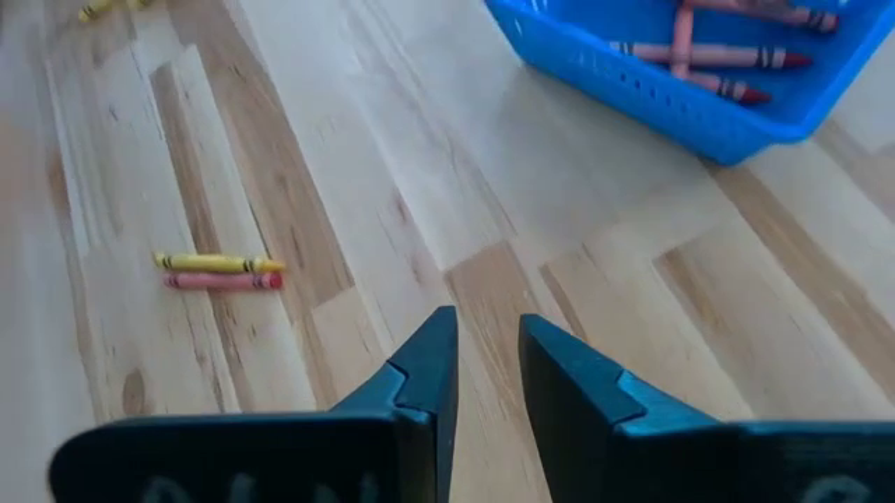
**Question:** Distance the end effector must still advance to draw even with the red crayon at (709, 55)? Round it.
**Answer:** ~14 centimeters.

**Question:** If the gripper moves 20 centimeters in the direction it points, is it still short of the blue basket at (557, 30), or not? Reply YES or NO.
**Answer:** NO.

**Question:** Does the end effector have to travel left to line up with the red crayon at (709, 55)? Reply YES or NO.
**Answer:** NO.

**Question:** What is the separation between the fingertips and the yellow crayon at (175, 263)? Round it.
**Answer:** ~24 centimeters.

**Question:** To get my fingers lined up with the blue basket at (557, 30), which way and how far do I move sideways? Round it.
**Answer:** Right 3 centimeters.

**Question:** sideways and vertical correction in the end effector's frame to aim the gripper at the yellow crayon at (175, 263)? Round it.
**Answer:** Left 18 centimeters / down 5 centimeters.

